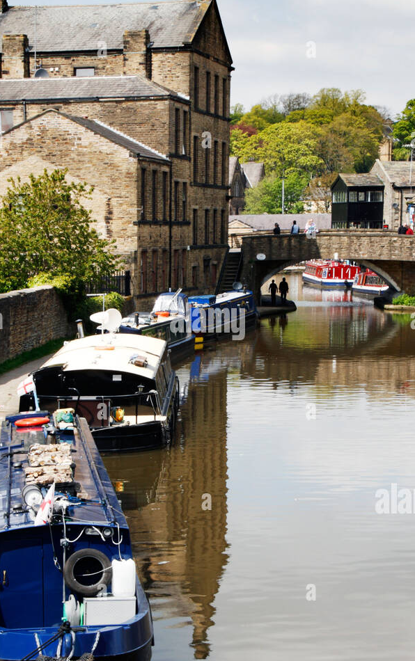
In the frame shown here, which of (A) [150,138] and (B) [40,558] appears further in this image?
(A) [150,138]

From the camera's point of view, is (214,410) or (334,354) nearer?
(214,410)

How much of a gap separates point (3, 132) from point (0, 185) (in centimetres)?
260

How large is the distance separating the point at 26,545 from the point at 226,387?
19599 mm

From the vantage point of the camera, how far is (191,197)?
50018mm

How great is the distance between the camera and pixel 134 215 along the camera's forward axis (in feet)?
136

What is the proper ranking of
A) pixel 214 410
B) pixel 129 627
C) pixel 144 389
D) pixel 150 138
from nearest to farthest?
pixel 129 627
pixel 144 389
pixel 214 410
pixel 150 138

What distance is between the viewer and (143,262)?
141 feet

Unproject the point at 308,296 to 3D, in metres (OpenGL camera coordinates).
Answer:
(6.42, 2.15, -69.75)

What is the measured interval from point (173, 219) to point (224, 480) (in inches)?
1159

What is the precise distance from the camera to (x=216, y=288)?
179 feet

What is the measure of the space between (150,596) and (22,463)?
2.19 metres

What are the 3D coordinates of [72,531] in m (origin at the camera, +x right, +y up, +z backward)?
(-1.30, -1.94, -10.49)

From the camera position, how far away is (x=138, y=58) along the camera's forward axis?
48427 millimetres

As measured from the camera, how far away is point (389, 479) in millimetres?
18965

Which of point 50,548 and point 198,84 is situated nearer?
point 50,548

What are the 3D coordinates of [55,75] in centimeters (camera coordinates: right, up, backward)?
(-704, 1181, -5083)

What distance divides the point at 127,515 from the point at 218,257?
1529 inches

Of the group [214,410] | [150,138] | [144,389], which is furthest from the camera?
[150,138]

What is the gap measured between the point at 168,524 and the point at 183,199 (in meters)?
33.8

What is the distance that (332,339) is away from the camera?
43411 mm

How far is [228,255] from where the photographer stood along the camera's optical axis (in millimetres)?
55846

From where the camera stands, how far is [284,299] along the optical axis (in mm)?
58332
